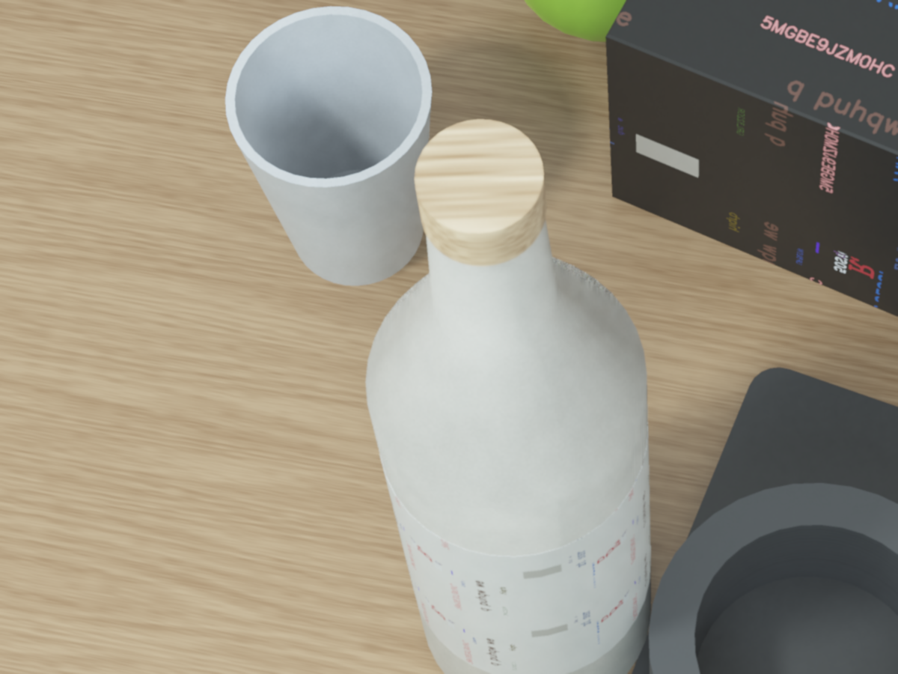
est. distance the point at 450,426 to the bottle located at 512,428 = 1.6 cm
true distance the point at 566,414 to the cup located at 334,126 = 27.4 cm
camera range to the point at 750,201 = 92.6 cm
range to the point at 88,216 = 98.7 cm
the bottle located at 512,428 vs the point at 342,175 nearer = The bottle located at 512,428
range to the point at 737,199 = 92.9 cm
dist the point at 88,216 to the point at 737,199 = 23.4 cm
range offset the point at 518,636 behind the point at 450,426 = 11.1 cm
